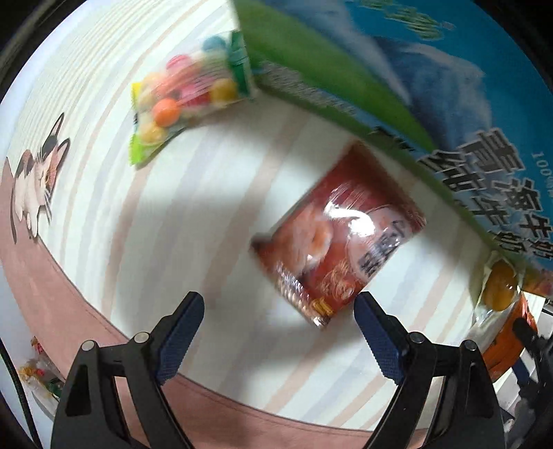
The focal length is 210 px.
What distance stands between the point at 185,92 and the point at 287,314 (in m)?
0.18

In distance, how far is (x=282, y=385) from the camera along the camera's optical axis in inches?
6.40

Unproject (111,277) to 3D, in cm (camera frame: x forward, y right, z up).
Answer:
(16.1, -16.7, -4.5)

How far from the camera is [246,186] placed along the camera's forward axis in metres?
0.15

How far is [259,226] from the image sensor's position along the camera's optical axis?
14.9 cm

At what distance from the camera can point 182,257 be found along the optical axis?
0.507 feet

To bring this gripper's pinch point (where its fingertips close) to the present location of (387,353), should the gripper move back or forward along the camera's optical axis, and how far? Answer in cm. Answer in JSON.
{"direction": "back", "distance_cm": 5.5}

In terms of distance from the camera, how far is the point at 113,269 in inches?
6.29

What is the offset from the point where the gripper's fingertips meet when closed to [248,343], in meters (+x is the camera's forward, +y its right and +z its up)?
(0.026, -0.025, -0.056)

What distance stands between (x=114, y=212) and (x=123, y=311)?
0.327ft

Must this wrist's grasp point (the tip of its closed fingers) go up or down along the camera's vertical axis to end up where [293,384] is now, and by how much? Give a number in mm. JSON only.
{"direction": "down", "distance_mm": 108}

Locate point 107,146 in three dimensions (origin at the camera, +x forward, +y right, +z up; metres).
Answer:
(0.153, -0.179, 0.090)

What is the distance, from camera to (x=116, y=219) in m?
0.15

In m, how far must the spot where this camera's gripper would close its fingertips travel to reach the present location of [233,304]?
0.05

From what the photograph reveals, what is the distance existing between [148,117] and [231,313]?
6.69 inches

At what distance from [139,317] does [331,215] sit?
0.20 meters

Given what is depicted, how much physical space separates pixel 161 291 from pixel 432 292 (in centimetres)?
23.9

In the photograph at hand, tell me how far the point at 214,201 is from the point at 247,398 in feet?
0.63

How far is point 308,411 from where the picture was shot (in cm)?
16.7

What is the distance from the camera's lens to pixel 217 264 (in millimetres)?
154

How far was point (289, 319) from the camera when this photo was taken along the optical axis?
0.15 metres

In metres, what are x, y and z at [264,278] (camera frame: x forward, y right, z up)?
(0.151, -0.010, -0.033)
